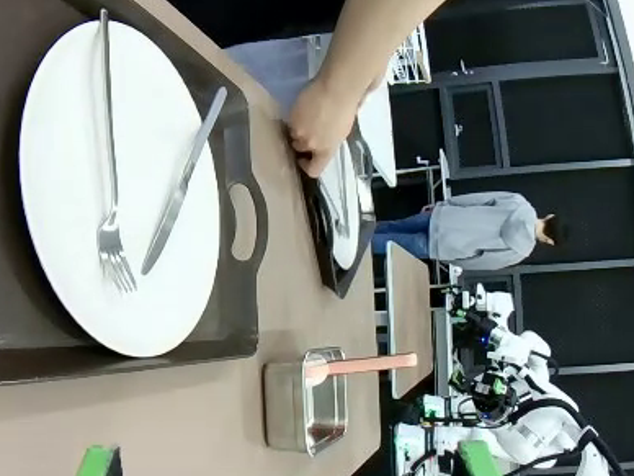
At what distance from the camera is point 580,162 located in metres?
4.009

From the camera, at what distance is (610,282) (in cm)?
380.4

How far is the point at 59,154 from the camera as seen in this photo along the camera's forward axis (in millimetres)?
361

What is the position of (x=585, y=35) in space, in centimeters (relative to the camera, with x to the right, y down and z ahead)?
(207.5, -159.1, 411.2)

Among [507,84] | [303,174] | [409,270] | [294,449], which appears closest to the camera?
[294,449]

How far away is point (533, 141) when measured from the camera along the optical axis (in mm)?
4170

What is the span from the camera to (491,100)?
14.131ft

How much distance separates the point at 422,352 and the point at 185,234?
93.22 inches

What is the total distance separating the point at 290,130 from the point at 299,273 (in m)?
0.207

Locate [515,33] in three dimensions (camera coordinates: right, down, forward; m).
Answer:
(1.555, -1.612, 4.312)

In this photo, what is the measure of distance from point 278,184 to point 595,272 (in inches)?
144.19

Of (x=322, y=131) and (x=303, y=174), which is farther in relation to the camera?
(x=303, y=174)

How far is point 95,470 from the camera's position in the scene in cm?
12.3

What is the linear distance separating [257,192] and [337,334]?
1.367 ft

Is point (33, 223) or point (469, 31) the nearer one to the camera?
point (33, 223)

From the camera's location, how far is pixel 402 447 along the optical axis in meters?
2.154

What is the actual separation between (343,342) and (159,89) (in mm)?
660

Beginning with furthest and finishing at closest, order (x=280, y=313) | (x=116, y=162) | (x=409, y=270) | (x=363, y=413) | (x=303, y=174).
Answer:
(x=409, y=270) → (x=363, y=413) → (x=303, y=174) → (x=280, y=313) → (x=116, y=162)

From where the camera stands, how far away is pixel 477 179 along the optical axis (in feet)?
14.054

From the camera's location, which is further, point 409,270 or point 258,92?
point 409,270

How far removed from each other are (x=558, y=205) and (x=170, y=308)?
4013 millimetres

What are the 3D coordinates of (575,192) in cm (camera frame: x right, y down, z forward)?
(185.1, -35.3, 398.6)

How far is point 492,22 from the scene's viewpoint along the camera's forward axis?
172.76 inches
